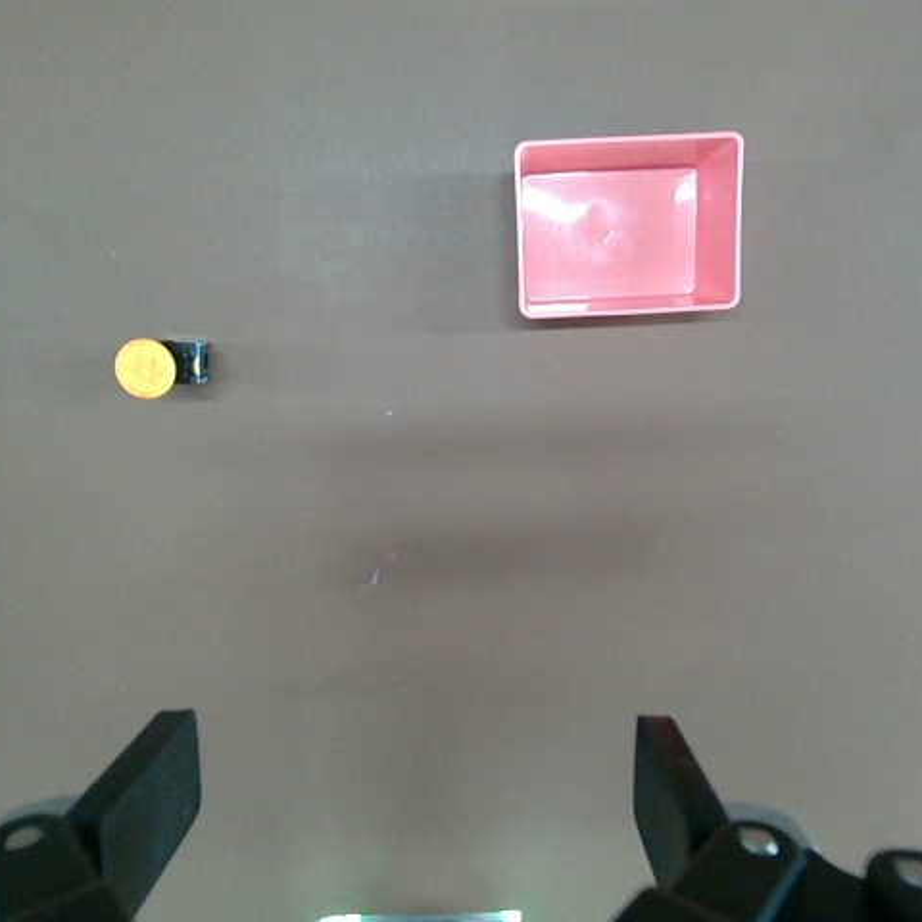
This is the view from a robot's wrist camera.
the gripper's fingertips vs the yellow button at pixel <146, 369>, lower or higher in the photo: lower
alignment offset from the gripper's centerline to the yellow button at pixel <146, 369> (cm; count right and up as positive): [-19.9, 8.4]
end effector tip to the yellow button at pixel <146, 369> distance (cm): 39.7
